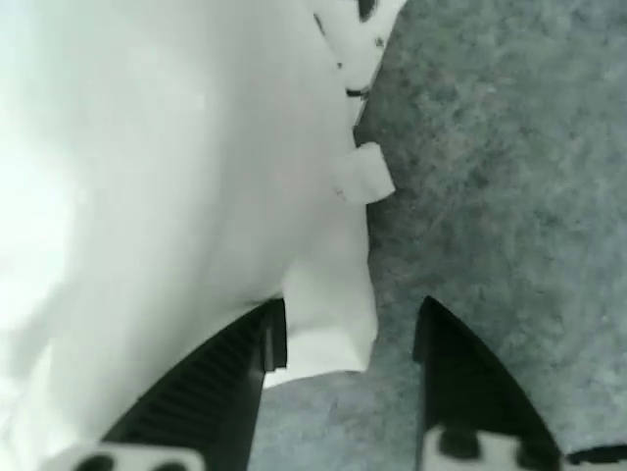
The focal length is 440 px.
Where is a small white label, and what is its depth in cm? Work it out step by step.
Pixel: (363, 178)
Edge pixels: (335, 186), (387, 166)
Size in the image = sqrt((387 - 335)^2 + (186 - 166)^2) = 56 px
Real size: about 1.8 cm
Distance = focal length * real size / size in the image = 440 * 1.8 / 56 = 14.1 cm
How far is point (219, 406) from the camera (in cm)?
10.0
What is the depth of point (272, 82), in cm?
12.9
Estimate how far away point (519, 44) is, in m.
0.118
